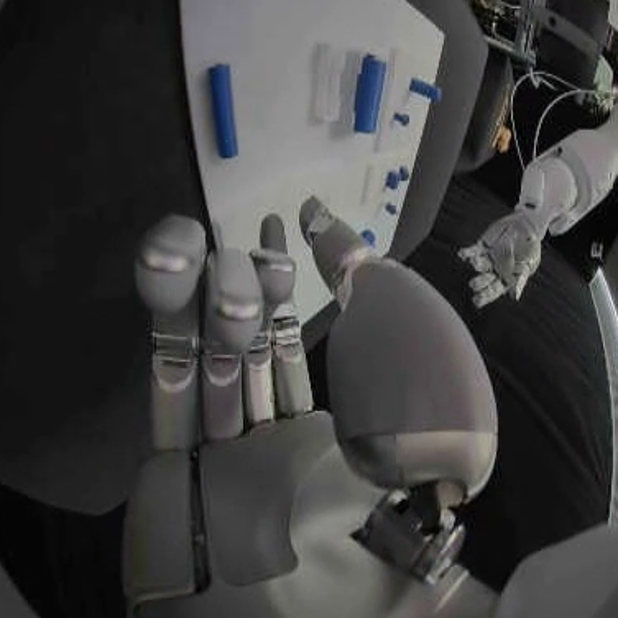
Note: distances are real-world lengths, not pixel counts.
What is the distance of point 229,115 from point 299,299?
0.741 feet

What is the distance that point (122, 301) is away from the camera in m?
0.144

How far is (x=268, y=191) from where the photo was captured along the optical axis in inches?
7.25

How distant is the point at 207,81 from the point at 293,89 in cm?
7.0

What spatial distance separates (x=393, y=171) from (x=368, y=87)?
0.157 metres

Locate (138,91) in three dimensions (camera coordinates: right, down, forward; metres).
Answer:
(-0.102, -0.100, 0.080)

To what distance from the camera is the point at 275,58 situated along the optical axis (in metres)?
0.116

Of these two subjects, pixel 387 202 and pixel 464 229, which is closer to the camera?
pixel 387 202

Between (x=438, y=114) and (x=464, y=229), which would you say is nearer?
(x=438, y=114)

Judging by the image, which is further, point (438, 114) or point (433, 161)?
point (433, 161)

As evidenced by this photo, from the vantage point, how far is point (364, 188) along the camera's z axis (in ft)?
0.919

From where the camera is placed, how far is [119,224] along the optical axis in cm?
11.5

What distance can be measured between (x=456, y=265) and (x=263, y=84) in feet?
4.796

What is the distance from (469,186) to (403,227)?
220.1cm

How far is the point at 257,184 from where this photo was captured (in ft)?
0.566

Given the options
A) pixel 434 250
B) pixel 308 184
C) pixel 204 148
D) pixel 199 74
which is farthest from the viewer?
pixel 434 250

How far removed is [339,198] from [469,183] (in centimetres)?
257.6

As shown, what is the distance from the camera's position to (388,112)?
0.216m

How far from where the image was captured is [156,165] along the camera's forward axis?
11.4cm

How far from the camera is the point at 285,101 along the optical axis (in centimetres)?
14.2

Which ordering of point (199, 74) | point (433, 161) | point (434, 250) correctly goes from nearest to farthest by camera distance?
point (199, 74), point (433, 161), point (434, 250)

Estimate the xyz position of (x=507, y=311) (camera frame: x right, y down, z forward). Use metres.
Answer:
(1.211, 0.039, 1.028)

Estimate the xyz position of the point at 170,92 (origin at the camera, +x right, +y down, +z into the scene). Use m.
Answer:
(-0.087, -0.105, 0.093)
